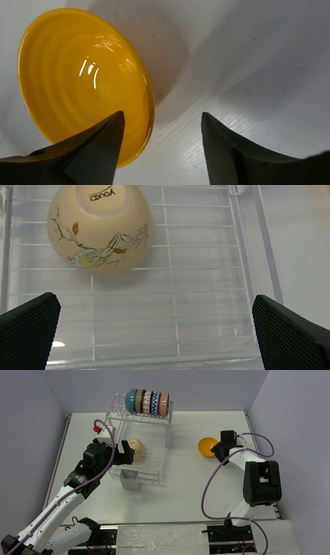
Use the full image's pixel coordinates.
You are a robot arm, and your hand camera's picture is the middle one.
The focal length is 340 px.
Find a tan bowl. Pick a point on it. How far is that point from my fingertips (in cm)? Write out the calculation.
Where the fingertips would meet: pixel (154, 301), depth ≈ 14.9 cm
Tan bowl: pixel (100, 219), depth ≈ 30.8 cm
Ahead = object depth - fingertip depth = 30.8 - 14.9 = 15.9 cm
Right of the fingertips ≈ -5.5 cm
Down from the fingertips ≈ -5.5 cm
Straight-line distance = √(ahead² + right² + down²) = √(15.9² + (-5.5)² + (-5.5)²) = 17.7 cm
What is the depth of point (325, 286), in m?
0.463
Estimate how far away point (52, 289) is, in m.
0.381
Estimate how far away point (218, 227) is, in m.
0.457
